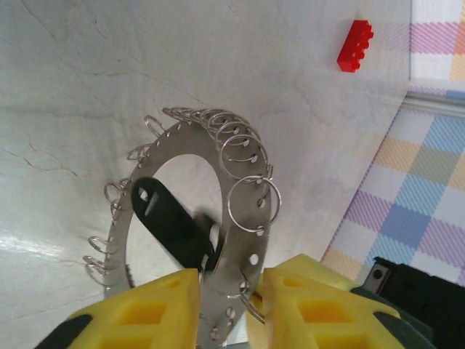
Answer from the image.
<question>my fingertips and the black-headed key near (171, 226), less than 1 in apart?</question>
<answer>nope</answer>
